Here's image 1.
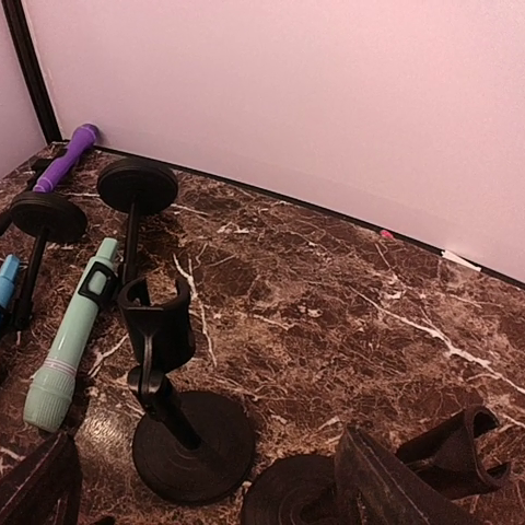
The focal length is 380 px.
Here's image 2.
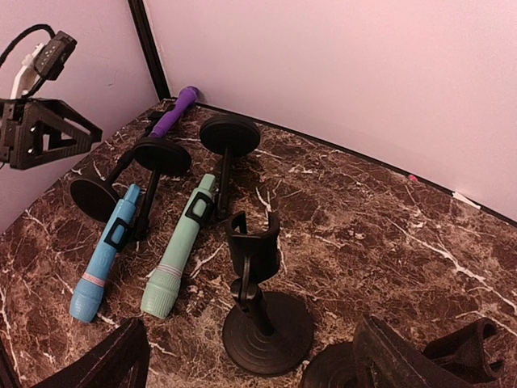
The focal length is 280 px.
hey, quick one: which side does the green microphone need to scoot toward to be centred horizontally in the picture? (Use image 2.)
right
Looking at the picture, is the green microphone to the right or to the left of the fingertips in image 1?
left
